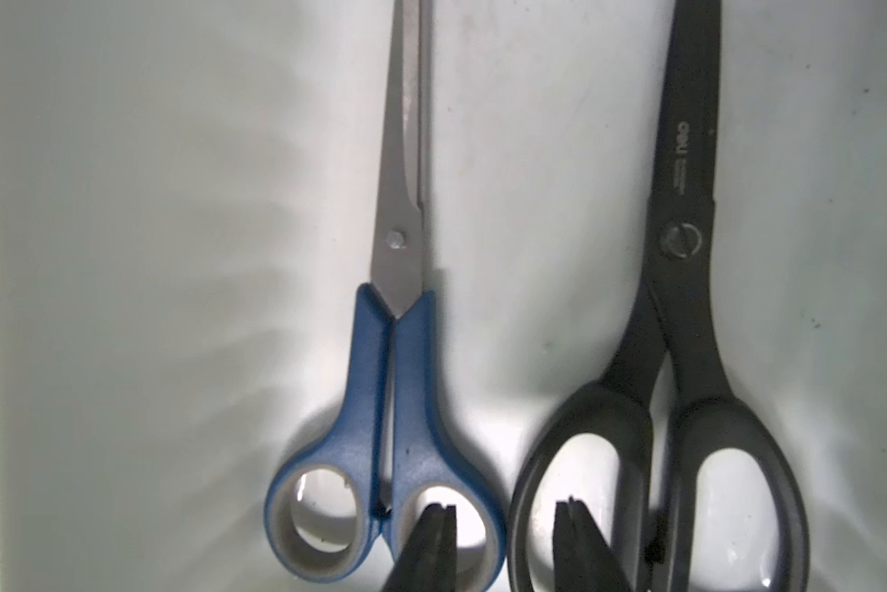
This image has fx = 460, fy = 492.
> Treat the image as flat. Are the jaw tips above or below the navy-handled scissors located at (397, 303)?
Below.
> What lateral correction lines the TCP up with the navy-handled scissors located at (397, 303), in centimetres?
2.6 cm to the left.
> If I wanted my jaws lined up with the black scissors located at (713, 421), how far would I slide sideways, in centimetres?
5.0 cm to the right.
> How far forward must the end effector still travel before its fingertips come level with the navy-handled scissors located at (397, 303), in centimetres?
About 3.8 cm.
